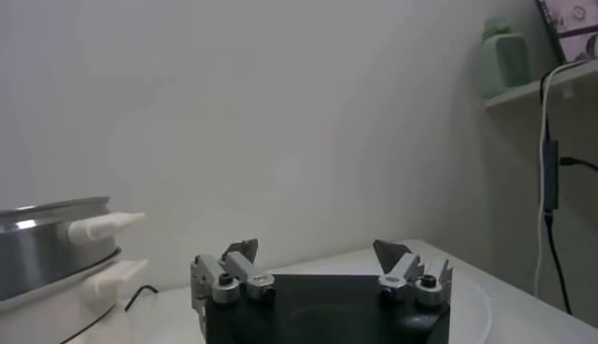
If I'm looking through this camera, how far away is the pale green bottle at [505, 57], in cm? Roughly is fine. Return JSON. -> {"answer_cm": 69}
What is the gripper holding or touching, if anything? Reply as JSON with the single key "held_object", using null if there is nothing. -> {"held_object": null}
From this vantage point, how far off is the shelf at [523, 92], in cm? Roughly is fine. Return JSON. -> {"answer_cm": 62}
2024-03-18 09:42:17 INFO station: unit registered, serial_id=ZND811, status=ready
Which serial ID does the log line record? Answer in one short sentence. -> The serial ID recorded is ZND811.
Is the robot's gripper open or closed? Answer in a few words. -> It is open.
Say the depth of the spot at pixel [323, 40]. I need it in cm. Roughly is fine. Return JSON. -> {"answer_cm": 70}
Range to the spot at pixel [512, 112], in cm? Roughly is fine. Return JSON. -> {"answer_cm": 74}
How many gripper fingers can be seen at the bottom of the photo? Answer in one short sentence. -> Two gripper fingers can be seen.
